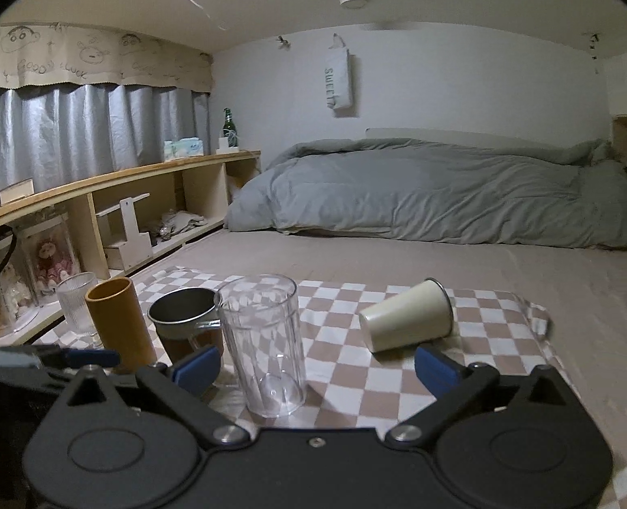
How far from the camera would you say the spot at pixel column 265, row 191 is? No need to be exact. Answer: Approximately 46 inches
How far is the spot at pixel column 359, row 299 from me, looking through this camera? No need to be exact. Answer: Approximately 20 inches
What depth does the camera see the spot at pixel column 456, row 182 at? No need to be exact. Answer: Approximately 41 inches
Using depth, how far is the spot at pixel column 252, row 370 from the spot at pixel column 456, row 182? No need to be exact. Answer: Approximately 42 inches
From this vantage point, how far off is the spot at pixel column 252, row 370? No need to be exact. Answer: Approximately 10 inches
